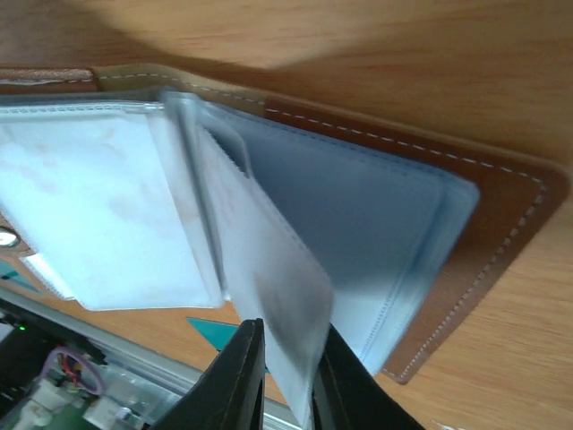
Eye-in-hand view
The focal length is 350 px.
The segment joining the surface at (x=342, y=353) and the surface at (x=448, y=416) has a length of 11.9 cm.
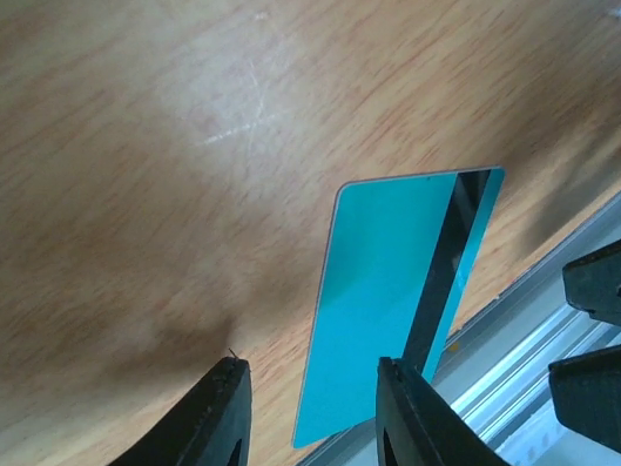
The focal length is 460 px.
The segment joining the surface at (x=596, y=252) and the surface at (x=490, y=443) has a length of 12.6 cm.
